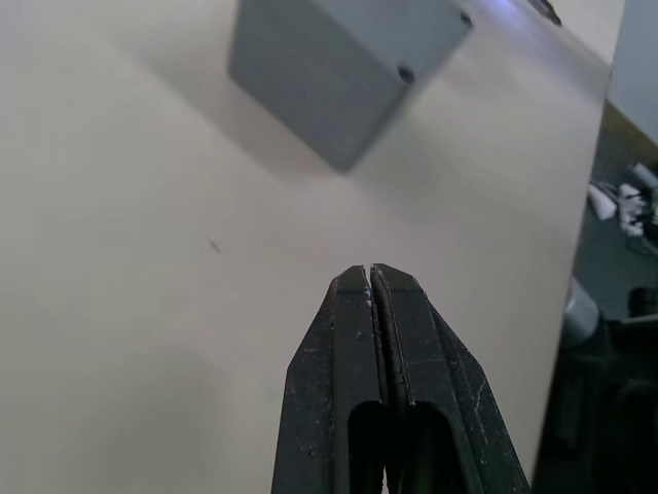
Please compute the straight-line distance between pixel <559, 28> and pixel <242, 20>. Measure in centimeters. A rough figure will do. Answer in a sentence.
From pixel <559, 28> to pixel <242, 20> it is 28 cm.
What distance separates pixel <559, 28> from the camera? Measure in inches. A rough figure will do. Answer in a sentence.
Pixel <559, 28> sits 13 in from the camera.
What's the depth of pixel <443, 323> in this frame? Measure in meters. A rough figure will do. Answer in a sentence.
The depth of pixel <443, 323> is 0.07 m.
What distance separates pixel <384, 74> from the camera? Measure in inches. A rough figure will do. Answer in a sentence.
Pixel <384, 74> has a depth from the camera of 6 in.
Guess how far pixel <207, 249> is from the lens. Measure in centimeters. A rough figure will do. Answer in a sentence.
Along the camera's viewing axis, pixel <207, 249> is 15 cm out.
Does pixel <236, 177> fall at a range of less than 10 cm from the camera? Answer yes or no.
No
